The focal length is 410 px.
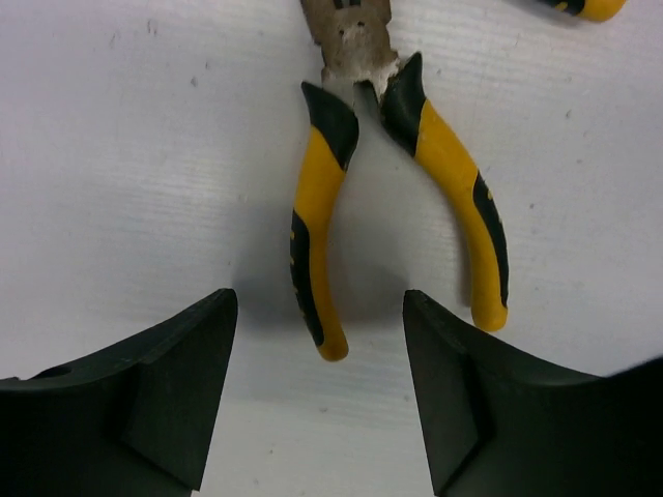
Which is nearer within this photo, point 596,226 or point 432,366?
point 432,366

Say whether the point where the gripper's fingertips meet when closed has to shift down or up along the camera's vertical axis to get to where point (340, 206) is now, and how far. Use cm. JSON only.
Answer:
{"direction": "up", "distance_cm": 3.3}

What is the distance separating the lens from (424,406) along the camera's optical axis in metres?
0.12

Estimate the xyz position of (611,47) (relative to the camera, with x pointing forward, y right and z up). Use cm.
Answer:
(12.0, 8.4, 6.2)

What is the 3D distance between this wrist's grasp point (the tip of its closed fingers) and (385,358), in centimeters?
4.1

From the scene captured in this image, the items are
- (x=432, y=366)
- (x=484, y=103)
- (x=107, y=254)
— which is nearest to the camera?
(x=432, y=366)

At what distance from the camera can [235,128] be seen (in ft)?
0.43

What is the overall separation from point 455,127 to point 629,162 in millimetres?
61

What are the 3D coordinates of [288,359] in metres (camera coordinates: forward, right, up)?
(0.165, -0.019, -0.043)

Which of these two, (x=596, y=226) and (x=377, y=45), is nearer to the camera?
(x=377, y=45)

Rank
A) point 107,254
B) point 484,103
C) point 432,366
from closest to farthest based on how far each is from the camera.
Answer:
point 432,366, point 484,103, point 107,254

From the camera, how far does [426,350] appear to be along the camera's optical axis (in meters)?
0.11

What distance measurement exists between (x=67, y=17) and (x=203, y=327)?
0.10 meters

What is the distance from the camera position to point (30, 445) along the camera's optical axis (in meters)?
0.05

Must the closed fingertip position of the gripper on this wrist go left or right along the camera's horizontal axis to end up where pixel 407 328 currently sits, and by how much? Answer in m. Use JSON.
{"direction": "right", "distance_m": 0.032}

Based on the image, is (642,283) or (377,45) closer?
(377,45)

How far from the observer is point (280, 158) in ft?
0.44

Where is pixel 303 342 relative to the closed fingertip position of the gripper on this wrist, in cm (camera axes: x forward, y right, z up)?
(1.2, -0.7, -1.9)

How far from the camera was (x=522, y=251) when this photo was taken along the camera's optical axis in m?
0.15

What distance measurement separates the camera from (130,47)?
0.12m

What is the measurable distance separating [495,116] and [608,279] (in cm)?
7.8

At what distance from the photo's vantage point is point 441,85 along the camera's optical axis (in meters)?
0.12

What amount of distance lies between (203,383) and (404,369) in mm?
85

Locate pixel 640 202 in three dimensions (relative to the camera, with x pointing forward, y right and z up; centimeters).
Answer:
(13.9, 10.7, 1.8)

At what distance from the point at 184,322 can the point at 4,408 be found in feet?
0.20

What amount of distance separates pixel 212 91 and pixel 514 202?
0.11 meters

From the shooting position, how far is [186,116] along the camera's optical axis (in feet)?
0.42
